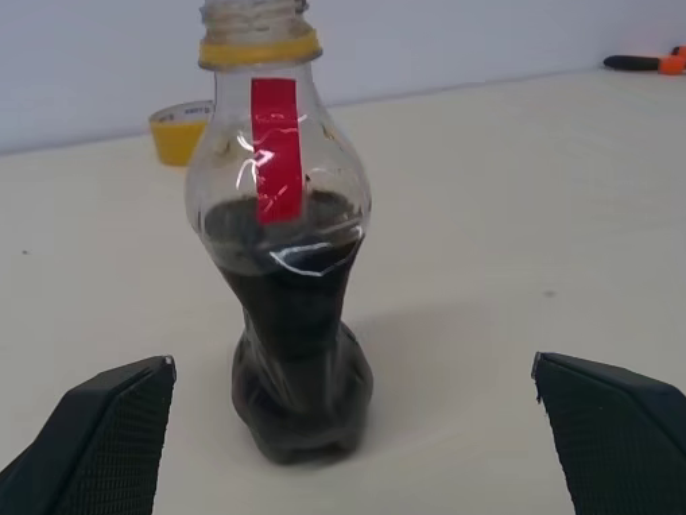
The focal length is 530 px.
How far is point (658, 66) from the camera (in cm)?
59.7
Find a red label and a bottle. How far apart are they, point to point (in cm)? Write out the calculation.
Red label: at (272, 96), depth ≈ 14.0 cm
Bottle: at (278, 190), depth ≈ 14.1 cm
Difference in the image plane ≈ 2.5 cm
Depth difference = 14.1 − 14.0 = 0.1 cm
Straight-line distance = √(difference in the image plane² + depth difference²) = √(2.5² + 0.1²) = 2.5 cm
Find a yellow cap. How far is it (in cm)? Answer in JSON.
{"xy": [179, 124], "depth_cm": 45.9}
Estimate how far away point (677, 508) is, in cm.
6.5
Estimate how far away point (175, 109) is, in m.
0.518
